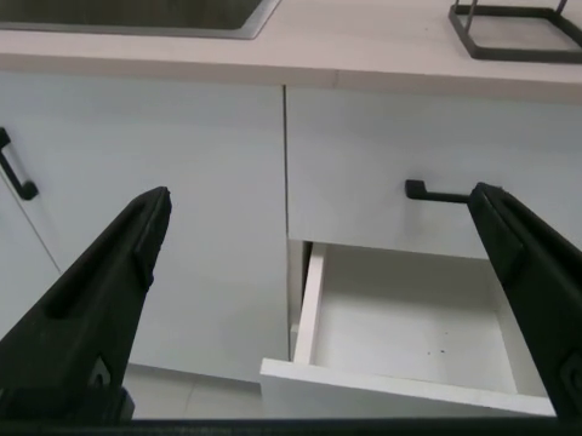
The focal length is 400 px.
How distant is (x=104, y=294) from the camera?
3.35 inches

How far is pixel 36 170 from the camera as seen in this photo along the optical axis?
19.48 inches

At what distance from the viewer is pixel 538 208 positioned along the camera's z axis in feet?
1.401

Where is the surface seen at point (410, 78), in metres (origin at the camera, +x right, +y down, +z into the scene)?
(0.102, -0.120, 0.339)

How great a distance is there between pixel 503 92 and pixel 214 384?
0.770 meters

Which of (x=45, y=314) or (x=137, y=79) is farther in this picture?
(x=137, y=79)

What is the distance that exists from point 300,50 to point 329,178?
135mm

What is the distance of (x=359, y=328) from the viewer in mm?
604

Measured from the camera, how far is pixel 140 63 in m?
0.365

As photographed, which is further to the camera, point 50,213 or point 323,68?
point 50,213

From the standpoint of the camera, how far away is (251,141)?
419 millimetres

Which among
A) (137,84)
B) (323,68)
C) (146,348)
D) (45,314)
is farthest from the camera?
(146,348)

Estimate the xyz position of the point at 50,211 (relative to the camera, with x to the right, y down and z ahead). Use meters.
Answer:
(-0.327, -0.009, 0.539)

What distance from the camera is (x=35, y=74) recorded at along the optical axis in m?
0.405

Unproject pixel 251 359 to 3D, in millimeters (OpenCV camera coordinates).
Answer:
(-71, 254, 710)

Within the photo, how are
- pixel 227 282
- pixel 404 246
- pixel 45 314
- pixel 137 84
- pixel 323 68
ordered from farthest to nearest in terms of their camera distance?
1. pixel 227 282
2. pixel 404 246
3. pixel 137 84
4. pixel 323 68
5. pixel 45 314

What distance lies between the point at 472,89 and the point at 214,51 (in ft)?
0.774

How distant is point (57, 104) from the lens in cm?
42.6

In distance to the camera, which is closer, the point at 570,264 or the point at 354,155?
the point at 570,264

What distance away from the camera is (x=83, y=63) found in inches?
14.66

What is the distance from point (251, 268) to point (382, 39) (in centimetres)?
32.8

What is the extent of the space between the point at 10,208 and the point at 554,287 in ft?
2.111

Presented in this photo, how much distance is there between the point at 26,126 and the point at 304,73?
332mm
